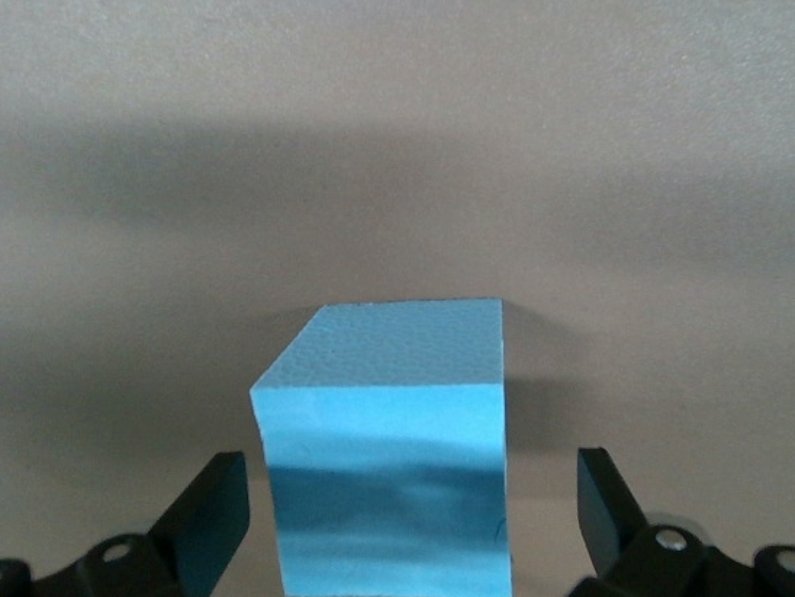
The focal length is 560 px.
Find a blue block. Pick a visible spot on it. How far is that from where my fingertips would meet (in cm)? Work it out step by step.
Where the fingertips would meet: at (413, 461), depth ≈ 16.4 cm
Blue block: at (380, 407), depth ≈ 12.6 cm
Ahead = object depth − fingertip depth = 12.6 − 16.4 = -3.8 cm
Right of the fingertips ≈ -0.5 cm
Down from the fingertips ≈ -2.6 cm
Total distance = √(ahead² + right² + down²) = √((-3.8)² + (-0.5)² + (-2.6)²) = 4.6 cm
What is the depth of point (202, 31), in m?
0.166
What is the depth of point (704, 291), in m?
0.177
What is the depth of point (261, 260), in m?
0.183
